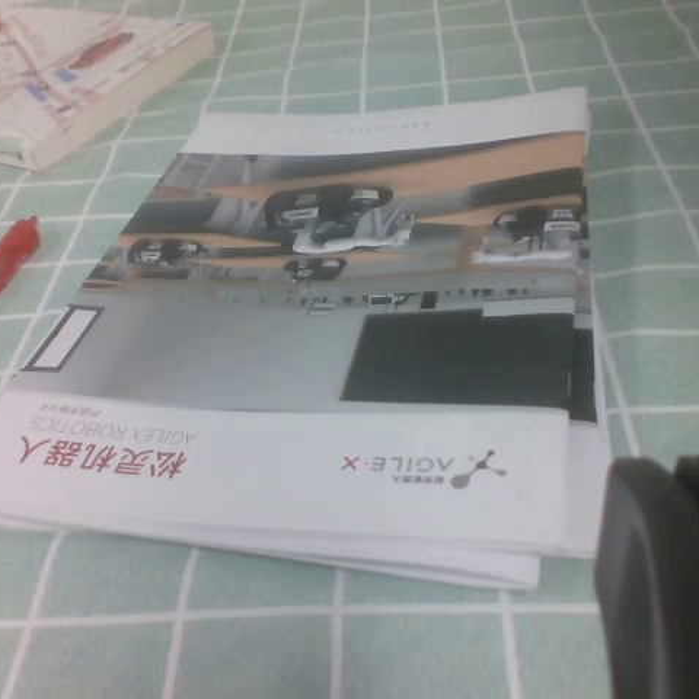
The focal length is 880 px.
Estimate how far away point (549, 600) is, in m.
0.25
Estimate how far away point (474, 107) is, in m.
0.47
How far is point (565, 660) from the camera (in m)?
0.24
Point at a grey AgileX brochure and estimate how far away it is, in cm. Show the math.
Pixel: (342, 334)
Endpoints: (20, 370), (593, 335)
Apparent span = sqrt((593 - 20)^2 + (370 - 335)^2) = 574 px
True span: about 21.9 cm
Depth = focal length * true span / apparent span = 880 * 21.9 / 574 = 33.6 cm
